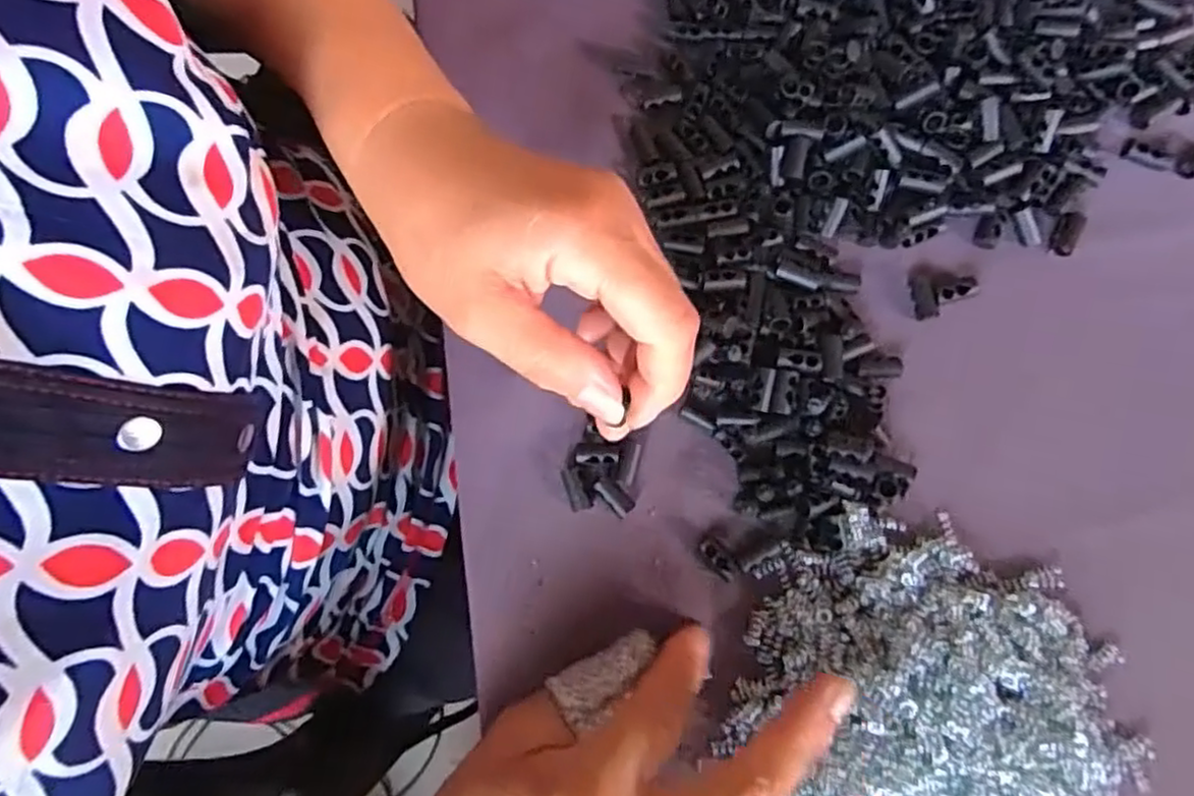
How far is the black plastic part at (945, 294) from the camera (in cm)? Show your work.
Edges: (907, 283), (979, 283)
Physical span ~ 3.1 cm
Span in the image = 979 - 907 = 72 px
Focal length ~ 710 px
Depth = focal length * physical span / span in the image = 710 * 3.1 / 72 = 30.6 cm
